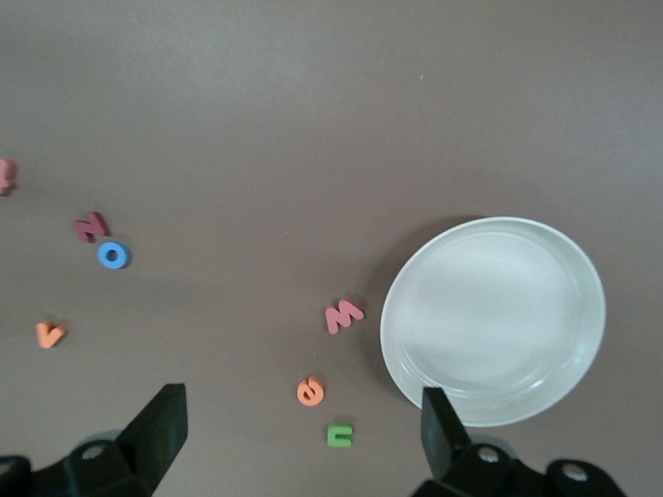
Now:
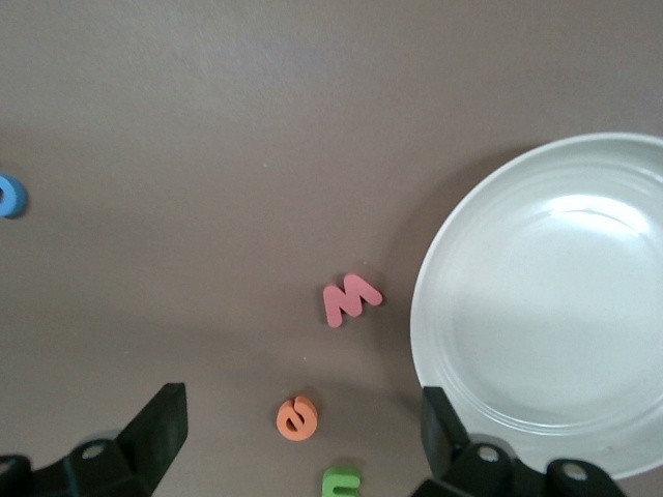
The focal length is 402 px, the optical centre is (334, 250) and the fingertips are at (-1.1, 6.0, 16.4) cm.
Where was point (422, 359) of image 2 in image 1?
[389, 354]
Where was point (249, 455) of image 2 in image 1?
[278, 416]
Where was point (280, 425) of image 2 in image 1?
[299, 396]
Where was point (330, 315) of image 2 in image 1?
[330, 326]
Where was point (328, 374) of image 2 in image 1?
[330, 363]
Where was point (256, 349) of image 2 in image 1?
[282, 348]
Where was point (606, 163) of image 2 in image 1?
[508, 230]
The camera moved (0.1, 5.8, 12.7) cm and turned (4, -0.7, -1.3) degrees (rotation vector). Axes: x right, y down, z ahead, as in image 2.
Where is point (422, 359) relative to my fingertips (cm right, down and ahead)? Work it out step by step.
Same point in image 1: (389, 354)
Lens distortion: small
With the camera's turn undone = (389, 354) rotated by (-4, 0.7, 1.3) degrees = (392, 386)
Parallax in x = 392 - 422 = -30 px
Pixels from centre = 392 - 334 = 58 px
Depth = (focal length * move right - pixels from centre * move ahead) / parallax = (402 * 0.1 - 58 * 12.7) / (-30) = (40.2 - 736.6) / (-30) = -696.4 / (-30) = 23.2 cm
Right of the camera = (x - centre x) * depth / focal length = (422 - 334) * 23.2 / 402 = 5.1 cm
Down from the camera = (y - centre y) * depth / focal length = (359 - 250) * 23.2 / 402 = 6.3 cm
Offset = (right, down, depth) - fingertips = (5.1, 6.3, 23.2) - (-1.1, 6.0, 16.4) = (6.2, 0.3, 6.8) cm
Would closing now pinch that exact spot? no
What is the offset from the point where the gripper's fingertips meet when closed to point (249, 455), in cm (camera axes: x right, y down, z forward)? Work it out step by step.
Same point in image 1: (278, 416)
Lens distortion: small
With the camera's turn undone = (278, 416) rotated by (-4, 0.7, 1.3) degrees = (277, 448)
Parallax in x = 277 - 249 = 28 px
Pixels from centre = 277 - 334 = -57 px
Depth = (focal length * move right - pixels from centre * move ahead) / parallax = (402 * 0.1 - (-57) * 12.7) / 28 = (40.2 - (-723.9)) / 28 = 764.1 / 28 = 27.3 cm
Right of the camera ~ -5.8 cm
Down from the camera ~ 14.1 cm
Offset = (right, down, depth) - fingertips = (-5.8, 14.1, 27.3) - (-1.1, 6.0, 16.4) = (-4.7, 8.1, 10.9) cm
Would closing now pinch that exact spot? no
